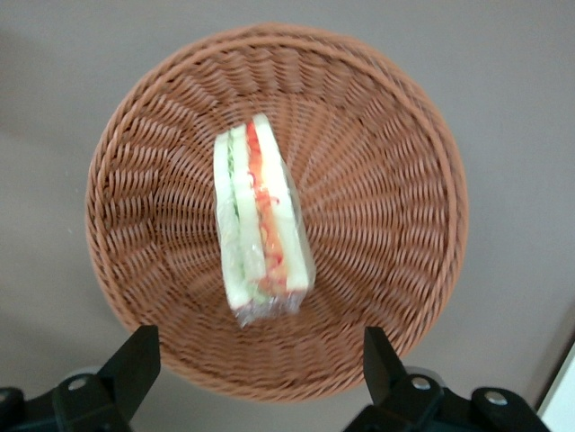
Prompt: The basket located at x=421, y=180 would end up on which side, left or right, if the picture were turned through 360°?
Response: Right.

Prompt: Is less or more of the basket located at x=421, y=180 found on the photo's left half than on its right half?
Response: Less.

